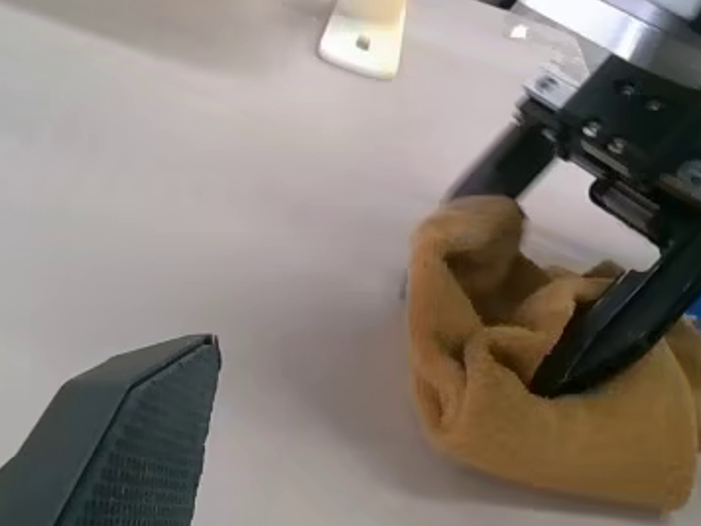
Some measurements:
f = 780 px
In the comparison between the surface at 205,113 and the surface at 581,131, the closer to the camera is the surface at 581,131.
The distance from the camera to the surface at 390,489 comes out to 18.7 cm.
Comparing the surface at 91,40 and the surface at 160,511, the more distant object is the surface at 91,40.
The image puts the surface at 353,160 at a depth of 32.6 cm.
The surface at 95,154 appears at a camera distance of 27.6 cm.
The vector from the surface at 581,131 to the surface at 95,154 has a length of 16.3 cm.
